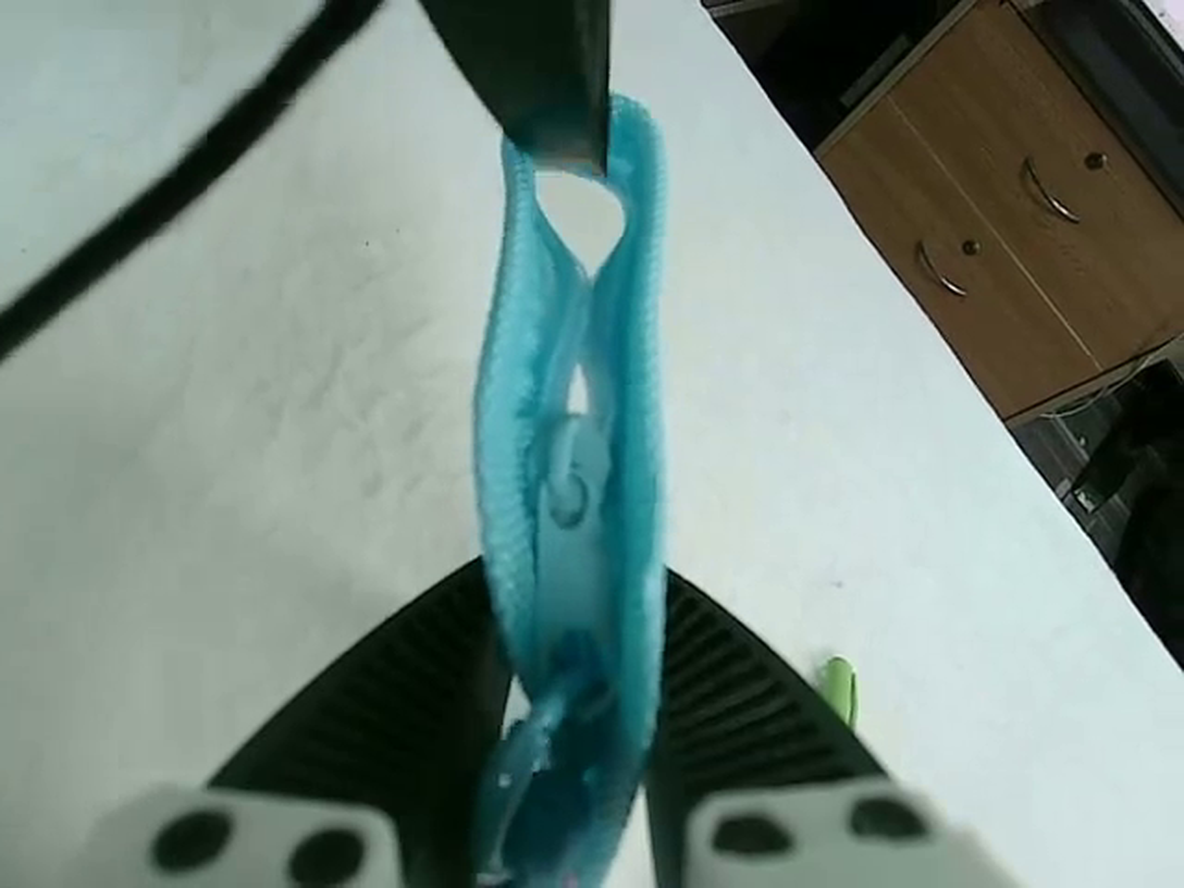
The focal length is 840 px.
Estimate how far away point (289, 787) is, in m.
0.083
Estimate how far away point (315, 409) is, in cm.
30.6
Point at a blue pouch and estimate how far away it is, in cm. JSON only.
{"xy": [568, 481], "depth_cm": 11.4}
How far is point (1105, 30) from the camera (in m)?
1.085
